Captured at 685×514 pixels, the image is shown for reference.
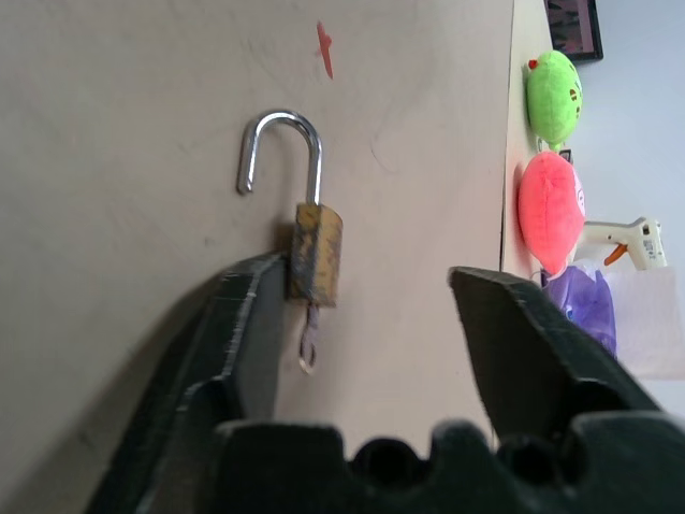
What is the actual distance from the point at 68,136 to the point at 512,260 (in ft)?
1.013

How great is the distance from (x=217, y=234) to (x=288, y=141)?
1.40 inches

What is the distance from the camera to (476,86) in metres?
0.269

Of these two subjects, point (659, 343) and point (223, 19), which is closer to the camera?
point (223, 19)

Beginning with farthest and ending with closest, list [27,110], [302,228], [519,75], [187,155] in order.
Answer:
1. [519,75]
2. [302,228]
3. [187,155]
4. [27,110]

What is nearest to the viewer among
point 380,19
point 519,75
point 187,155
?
point 187,155

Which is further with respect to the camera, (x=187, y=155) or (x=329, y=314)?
(x=329, y=314)

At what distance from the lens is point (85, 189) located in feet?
0.226

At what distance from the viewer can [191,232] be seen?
3.35 inches

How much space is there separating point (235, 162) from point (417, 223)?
3.85 inches

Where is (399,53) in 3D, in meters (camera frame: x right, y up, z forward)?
(0.024, 0.083, 0.172)

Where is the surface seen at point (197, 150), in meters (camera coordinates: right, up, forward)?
(-0.030, 0.022, 0.087)

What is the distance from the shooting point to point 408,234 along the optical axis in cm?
16.9

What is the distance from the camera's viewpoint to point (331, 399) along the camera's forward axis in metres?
0.117

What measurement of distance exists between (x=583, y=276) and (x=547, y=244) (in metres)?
0.123

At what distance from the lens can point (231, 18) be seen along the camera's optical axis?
0.096 meters

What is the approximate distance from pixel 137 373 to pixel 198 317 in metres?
0.014

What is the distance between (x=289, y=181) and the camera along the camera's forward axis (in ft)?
0.365

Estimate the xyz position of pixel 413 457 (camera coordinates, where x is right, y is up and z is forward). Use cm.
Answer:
(1.0, -2.8, 5.9)

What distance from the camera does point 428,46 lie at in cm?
20.0

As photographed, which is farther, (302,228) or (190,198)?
(302,228)

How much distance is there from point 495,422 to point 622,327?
1.394ft

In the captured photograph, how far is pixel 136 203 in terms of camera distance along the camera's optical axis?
0.076 metres
